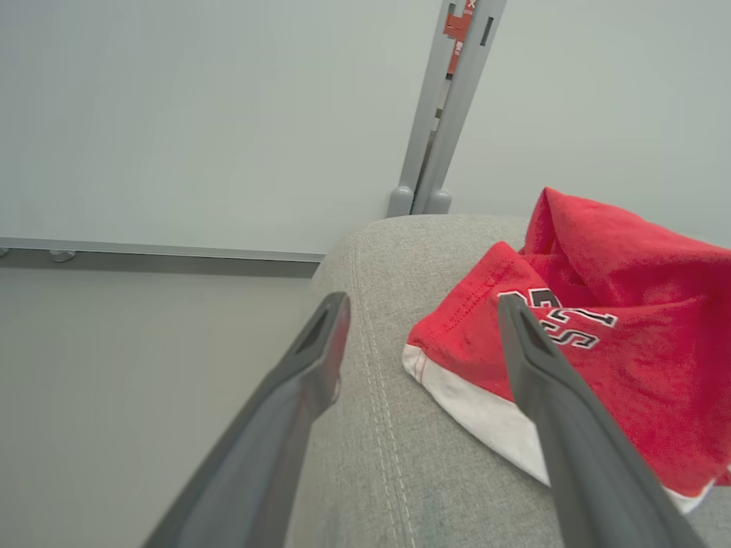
Depth ordering question: point (x=512, y=342) in front of point (x=437, y=99) relative to the camera? (yes/no) Yes.
Is it the case that point (x=142, y=33) is closer to the camera than point (x=467, y=109)? (yes/no) Yes.
how far away is point (x=338, y=285) from the camera in this shot
Answer in cm. Approx. 32.0cm.
Depth estimate for point (x=278, y=299), please. Answer in cm. Approx. 71.1cm.
Point (x=168, y=99) — depth? Answer in cm. Approx. 50.3cm.
Kindly provide the distance between point (x=437, y=99) and point (x=142, y=33). Answer in cm. Approx. 37.6cm.
